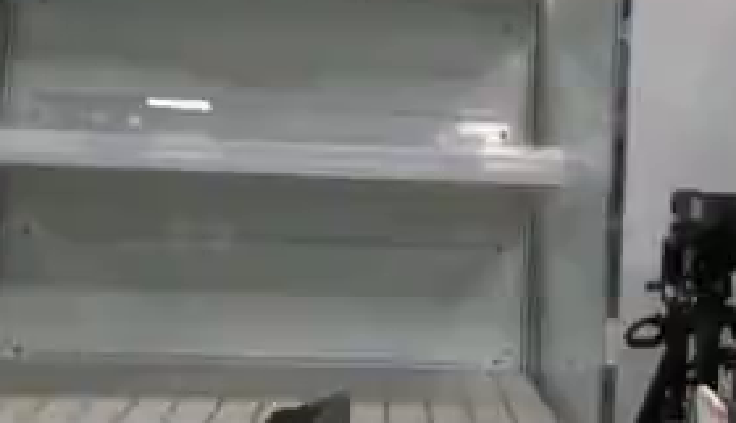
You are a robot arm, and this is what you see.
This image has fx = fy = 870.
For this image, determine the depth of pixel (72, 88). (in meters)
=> Pixel (72, 88) sits about 1.53 m away.
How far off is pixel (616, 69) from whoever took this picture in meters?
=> 1.03 m or so.
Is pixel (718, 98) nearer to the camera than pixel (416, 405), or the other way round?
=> Pixel (416, 405) is nearer.
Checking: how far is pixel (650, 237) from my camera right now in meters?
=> About 1.72 m.
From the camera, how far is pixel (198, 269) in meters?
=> About 1.51 m.
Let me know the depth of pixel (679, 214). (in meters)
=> It's 1.39 m away.
